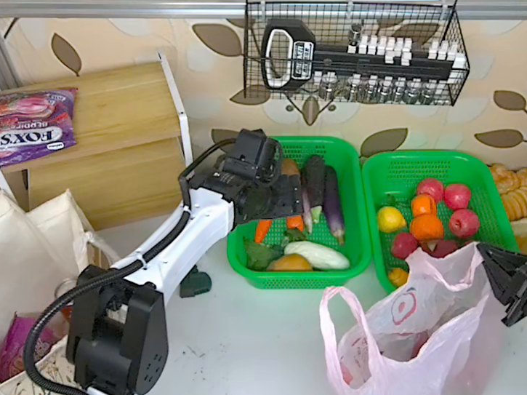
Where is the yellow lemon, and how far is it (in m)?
(389, 220), 1.080 m
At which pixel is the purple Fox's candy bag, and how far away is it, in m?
(31, 123), 0.814 m
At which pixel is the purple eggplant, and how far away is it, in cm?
(333, 206), 112.6 cm
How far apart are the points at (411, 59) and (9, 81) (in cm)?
75.8
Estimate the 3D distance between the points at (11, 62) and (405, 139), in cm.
82.2
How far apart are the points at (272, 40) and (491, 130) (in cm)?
58.1
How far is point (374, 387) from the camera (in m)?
0.68
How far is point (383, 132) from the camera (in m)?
1.16
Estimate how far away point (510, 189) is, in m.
1.15
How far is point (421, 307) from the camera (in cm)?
81.0
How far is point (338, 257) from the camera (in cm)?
103.2
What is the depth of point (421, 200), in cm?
111.7
